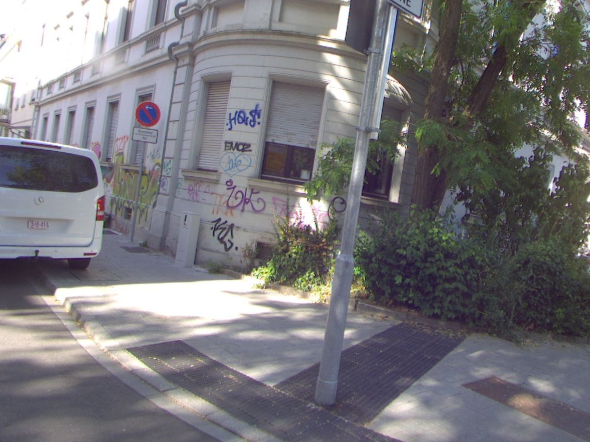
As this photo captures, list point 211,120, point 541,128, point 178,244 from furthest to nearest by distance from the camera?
point 211,120 → point 178,244 → point 541,128

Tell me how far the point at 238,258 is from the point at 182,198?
2.07 metres

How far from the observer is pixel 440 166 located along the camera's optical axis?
8737 mm

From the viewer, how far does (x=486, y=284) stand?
23.7 ft

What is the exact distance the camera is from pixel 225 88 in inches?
393

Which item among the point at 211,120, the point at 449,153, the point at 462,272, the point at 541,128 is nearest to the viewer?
the point at 462,272

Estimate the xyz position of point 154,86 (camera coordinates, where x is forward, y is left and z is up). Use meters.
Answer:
(12.46, 3.47, 3.22)

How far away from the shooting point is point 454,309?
6.88 m

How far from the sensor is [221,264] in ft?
30.2

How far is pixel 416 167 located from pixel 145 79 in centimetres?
817

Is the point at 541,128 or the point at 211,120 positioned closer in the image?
the point at 541,128

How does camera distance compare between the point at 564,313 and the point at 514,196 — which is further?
the point at 514,196

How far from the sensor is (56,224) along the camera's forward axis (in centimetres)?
703

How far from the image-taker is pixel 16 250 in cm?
673

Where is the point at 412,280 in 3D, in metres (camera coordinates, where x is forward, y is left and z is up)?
(7.03, -1.69, -0.83)

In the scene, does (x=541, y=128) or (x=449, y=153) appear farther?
(x=541, y=128)

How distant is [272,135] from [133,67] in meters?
6.50

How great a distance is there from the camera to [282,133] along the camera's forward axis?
9.30 meters

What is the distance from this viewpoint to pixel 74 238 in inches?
284

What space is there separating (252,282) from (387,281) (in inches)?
97.9

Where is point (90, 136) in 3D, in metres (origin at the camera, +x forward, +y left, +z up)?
(17.02, 6.86, 2.75)

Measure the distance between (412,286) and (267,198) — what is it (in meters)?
3.23

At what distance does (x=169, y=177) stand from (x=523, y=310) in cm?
760
